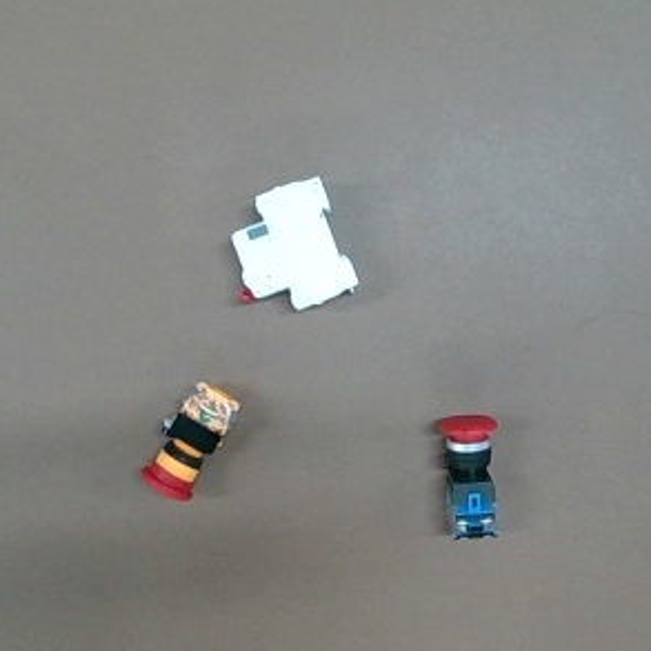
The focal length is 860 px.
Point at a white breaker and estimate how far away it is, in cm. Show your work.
Pixel: (292, 249)
Edges: (264, 192), (308, 308)
Size in the image = sqrt((308 - 264)^2 + (308 - 192)^2) = 124 px
True size ≈ 7.8 cm
Distance = focal length * true size / size in the image = 860 * 7.8 / 124 = 54.1 cm
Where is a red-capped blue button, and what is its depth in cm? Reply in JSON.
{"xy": [467, 472], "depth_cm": 56.5}
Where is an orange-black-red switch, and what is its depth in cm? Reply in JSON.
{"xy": [189, 443], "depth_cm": 56.8}
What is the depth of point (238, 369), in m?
0.591
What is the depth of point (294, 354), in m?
0.589
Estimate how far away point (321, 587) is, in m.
0.608
